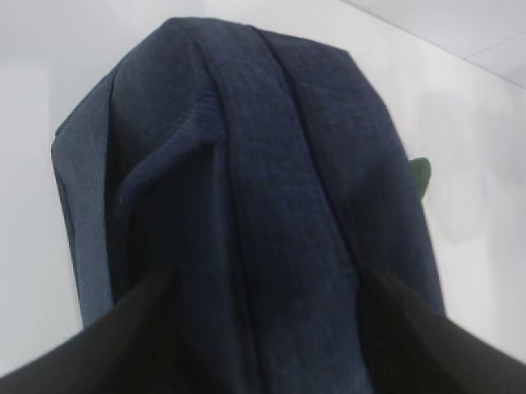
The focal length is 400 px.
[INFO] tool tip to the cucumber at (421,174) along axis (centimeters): 33
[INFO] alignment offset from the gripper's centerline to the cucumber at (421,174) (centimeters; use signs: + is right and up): [+17, -8]
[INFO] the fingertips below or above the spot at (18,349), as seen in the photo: above
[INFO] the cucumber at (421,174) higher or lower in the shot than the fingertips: higher
